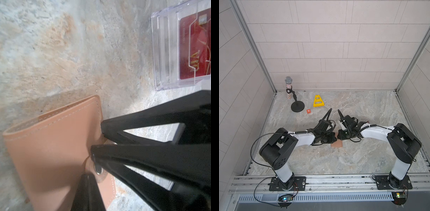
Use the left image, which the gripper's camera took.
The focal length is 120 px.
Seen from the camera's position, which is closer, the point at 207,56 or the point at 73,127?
the point at 73,127

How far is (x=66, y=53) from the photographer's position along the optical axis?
0.280 ft

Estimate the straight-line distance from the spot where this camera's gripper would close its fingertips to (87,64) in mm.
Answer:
87

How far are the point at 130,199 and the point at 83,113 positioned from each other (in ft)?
0.497

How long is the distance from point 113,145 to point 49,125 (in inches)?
1.89

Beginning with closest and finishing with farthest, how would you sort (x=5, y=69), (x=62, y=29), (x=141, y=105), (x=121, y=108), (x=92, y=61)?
(x=5, y=69) < (x=62, y=29) < (x=92, y=61) < (x=121, y=108) < (x=141, y=105)

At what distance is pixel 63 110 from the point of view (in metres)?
0.083

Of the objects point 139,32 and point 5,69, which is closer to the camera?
point 5,69

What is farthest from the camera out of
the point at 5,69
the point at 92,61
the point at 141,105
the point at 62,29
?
the point at 141,105

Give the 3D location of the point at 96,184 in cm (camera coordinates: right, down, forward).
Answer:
(-0.6, 4.9, 7.7)

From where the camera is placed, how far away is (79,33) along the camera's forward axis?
9.3 centimetres

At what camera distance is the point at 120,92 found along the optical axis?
138 mm

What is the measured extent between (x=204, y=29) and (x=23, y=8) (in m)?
0.222

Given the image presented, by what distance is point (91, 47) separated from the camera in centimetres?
10.3

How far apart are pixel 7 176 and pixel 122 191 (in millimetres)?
137

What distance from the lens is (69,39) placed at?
0.087 meters

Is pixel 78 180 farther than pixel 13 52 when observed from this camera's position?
Yes

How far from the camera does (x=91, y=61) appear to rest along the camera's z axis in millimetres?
103

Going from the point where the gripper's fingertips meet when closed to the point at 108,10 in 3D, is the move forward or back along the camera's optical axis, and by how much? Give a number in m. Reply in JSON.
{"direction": "forward", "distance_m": 0.026}

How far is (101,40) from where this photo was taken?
111 mm

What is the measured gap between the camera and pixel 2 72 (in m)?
0.057

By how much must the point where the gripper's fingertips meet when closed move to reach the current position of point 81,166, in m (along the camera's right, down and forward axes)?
(-0.004, -0.009, 0.001)

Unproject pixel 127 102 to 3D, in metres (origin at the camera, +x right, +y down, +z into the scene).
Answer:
(0.026, -0.003, 0.151)

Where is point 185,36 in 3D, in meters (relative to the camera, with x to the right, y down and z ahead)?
(0.114, -0.093, 0.195)

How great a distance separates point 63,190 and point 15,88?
0.076 meters

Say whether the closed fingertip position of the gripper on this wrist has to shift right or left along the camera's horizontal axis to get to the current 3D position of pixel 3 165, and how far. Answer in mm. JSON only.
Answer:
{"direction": "left", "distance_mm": 43}

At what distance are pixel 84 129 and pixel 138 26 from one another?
0.139 meters
